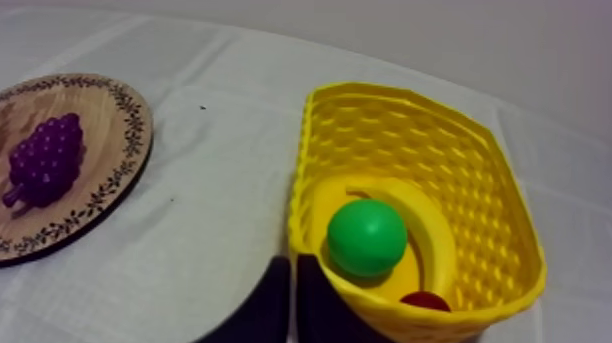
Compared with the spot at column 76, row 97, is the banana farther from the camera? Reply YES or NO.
NO.

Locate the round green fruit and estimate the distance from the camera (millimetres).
column 366, row 237, 283 millimetres

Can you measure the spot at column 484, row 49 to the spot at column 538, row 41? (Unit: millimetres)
The real-world distance between the spot at column 484, row 49 and the spot at column 538, row 41 is approximately 103 millimetres.

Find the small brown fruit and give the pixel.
The camera can't see the small brown fruit from here.

